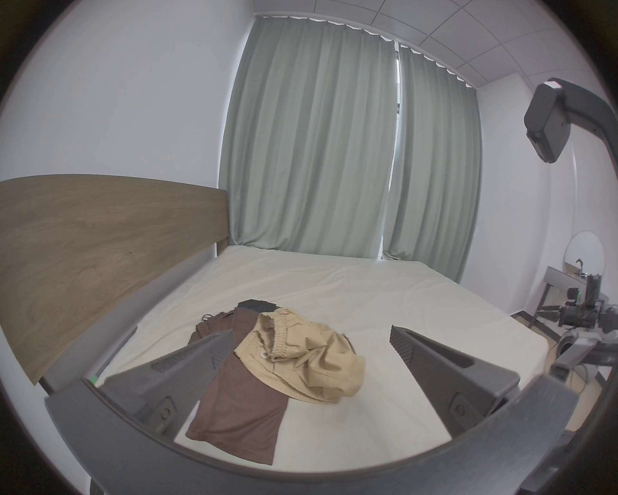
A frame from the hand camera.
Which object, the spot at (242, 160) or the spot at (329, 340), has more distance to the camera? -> spot at (242, 160)
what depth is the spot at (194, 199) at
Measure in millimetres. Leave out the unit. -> 814
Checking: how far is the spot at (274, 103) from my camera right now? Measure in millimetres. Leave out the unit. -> 1111
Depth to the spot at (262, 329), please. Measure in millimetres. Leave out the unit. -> 477
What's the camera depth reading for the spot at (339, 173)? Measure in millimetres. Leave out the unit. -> 1345
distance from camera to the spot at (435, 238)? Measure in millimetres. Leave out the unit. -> 1622
